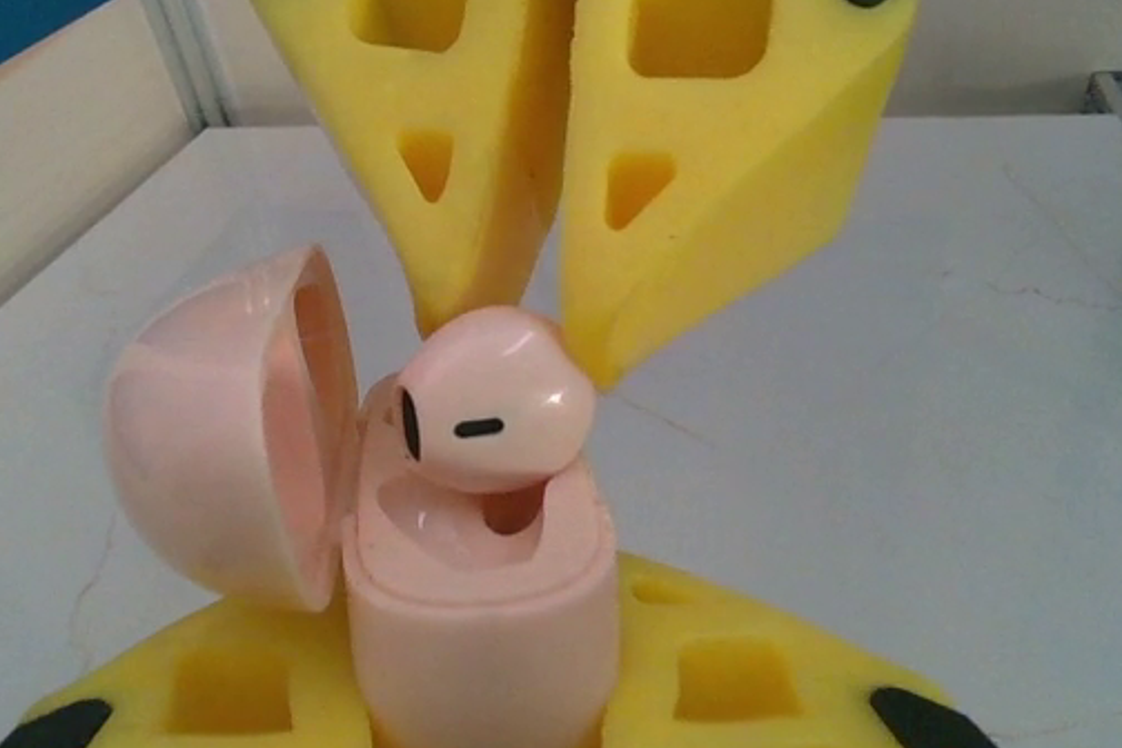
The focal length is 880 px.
Operator: Estimate the camera's range to the pink earbud at [481, 406]. Roughly is fine.
Robot: Approximately 65 millimetres.
Operator: More than 32 millimetres wide: is that true of the pink earbud at [481, 406]?
Robot: no
Operator: What's the camera depth reading for the pink charging case at [477, 635]? Roughly is fine.
Robot: Roughly 55 millimetres from the viewpoint.
